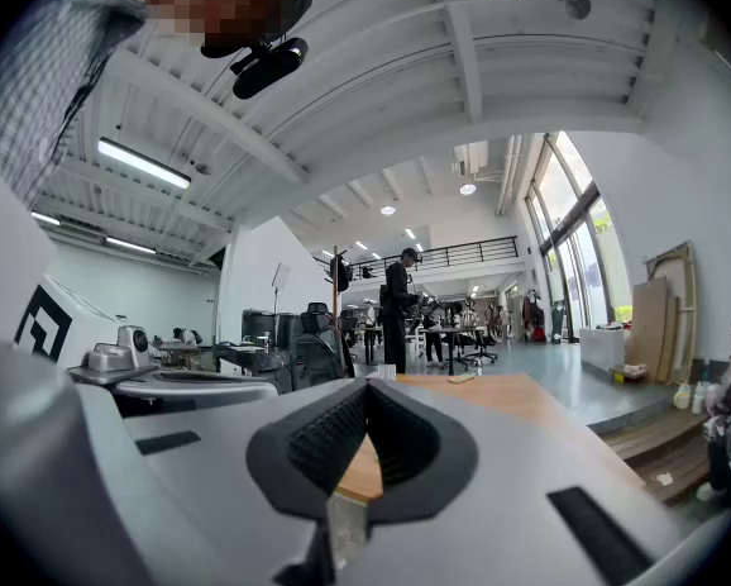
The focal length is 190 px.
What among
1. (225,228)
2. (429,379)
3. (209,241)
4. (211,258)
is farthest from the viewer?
(211,258)

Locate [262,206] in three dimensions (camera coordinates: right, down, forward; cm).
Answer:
(-153.2, -126.4, 247.9)

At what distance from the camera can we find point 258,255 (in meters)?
3.270

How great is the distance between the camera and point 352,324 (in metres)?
4.146

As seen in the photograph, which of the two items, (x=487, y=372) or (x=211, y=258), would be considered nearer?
(x=487, y=372)

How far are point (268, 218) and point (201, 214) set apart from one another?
1235 millimetres

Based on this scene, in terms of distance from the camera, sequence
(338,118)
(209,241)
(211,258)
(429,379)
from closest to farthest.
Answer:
(429,379) < (338,118) < (209,241) < (211,258)

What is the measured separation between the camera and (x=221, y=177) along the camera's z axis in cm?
190.6

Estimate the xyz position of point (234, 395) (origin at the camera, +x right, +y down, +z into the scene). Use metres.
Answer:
(-0.084, 0.067, 0.101)

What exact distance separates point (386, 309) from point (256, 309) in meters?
2.421

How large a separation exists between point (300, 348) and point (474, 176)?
5992mm

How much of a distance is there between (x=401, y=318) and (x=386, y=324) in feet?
0.596

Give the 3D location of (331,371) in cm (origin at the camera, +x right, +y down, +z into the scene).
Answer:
(-21.8, 51.1, 118.9)

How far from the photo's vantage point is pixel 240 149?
1571 millimetres

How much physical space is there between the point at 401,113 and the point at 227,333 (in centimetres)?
365.2

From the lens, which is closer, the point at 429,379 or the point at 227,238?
the point at 429,379

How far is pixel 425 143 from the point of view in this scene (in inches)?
55.24

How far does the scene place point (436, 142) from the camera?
54.24 inches

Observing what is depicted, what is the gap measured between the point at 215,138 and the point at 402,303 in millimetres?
2658

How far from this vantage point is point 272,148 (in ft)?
5.188

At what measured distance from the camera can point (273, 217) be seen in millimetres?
2587

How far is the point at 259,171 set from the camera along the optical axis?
6.330ft

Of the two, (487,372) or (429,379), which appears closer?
(429,379)
